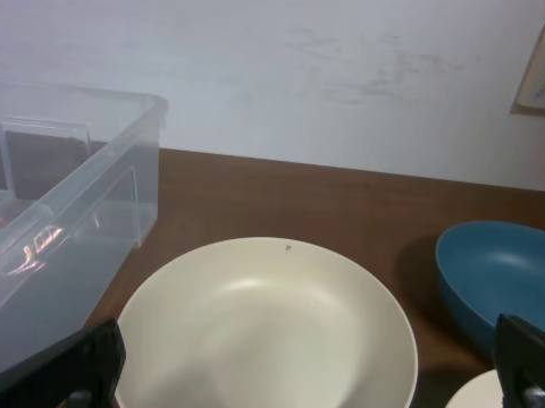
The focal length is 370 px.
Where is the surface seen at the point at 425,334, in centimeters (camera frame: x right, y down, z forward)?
(13.4, 11.5, 31.4)

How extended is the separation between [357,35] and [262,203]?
28.0cm

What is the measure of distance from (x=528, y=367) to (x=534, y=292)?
37.0 cm

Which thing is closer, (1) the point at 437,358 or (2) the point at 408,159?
(1) the point at 437,358

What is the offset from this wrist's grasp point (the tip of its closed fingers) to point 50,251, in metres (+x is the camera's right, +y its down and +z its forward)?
(-0.136, -0.007, 0.129)

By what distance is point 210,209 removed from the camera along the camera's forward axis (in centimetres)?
47.4

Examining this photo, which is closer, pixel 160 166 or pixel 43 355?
pixel 43 355

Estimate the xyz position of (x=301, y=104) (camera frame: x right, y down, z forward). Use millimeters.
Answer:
(47, -158, 582)

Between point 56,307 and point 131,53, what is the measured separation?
0.446 meters

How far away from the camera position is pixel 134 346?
0.844 feet

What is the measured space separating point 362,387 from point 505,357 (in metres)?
0.204

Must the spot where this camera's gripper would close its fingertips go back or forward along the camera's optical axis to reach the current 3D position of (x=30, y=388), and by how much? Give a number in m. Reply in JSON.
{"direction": "back", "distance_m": 0.027}

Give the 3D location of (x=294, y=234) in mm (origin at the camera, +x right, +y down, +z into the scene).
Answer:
(27, 36, 437)

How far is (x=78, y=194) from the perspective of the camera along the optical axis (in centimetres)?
23.8

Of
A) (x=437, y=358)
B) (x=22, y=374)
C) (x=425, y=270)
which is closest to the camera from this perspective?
(x=22, y=374)

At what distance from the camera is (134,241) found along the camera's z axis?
15.21 inches

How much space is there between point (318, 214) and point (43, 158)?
330 millimetres

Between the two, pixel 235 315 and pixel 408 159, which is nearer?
pixel 235 315

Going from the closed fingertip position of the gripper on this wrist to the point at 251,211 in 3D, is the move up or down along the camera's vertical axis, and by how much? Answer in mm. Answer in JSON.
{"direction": "up", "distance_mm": 25}

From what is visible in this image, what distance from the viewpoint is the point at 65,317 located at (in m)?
0.269

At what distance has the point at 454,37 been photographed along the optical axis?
0.502m

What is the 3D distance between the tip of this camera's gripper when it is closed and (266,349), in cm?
21.4

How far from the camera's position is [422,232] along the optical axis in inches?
18.01

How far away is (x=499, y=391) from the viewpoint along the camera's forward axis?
0.229 m

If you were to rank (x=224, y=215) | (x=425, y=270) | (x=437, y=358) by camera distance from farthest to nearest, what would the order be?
(x=224, y=215) → (x=425, y=270) → (x=437, y=358)

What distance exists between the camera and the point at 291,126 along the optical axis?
1.970 ft

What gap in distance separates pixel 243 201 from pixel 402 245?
0.211m
